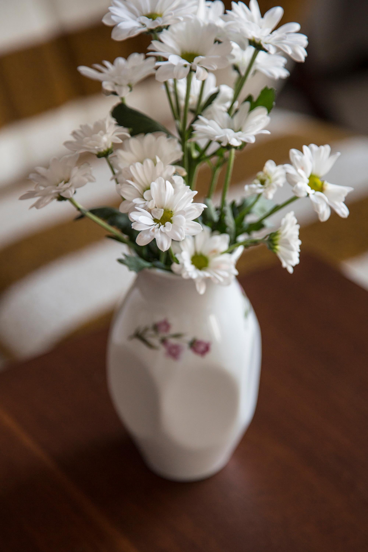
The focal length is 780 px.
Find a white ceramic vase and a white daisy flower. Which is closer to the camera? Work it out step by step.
White ceramic vase: pixel (184, 372), depth ~ 56.5 cm
White daisy flower: pixel (190, 51), depth ~ 48.5 cm
Compare the depths: 48.5 < 56.5
Answer: white daisy flower
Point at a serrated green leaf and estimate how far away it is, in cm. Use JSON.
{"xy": [136, 121], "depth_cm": 52.0}
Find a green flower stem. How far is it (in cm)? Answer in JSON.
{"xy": [184, 129], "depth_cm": 50.5}
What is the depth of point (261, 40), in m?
0.478
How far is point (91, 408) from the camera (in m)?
0.705
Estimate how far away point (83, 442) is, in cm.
67.3
